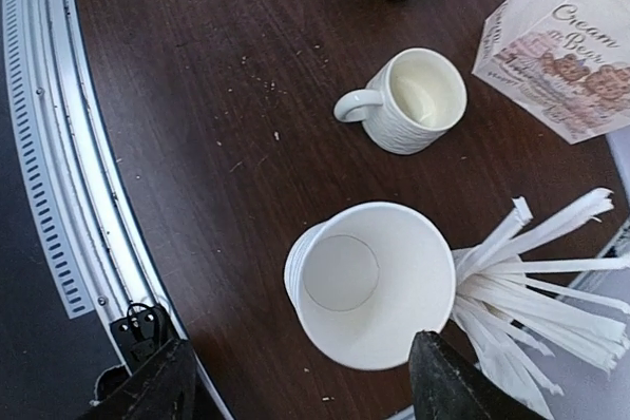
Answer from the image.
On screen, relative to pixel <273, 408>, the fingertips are higher.
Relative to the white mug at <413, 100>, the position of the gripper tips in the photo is lower.
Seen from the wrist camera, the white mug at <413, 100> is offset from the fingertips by 13.8cm to the right.
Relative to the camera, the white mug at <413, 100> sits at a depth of 41.7cm.
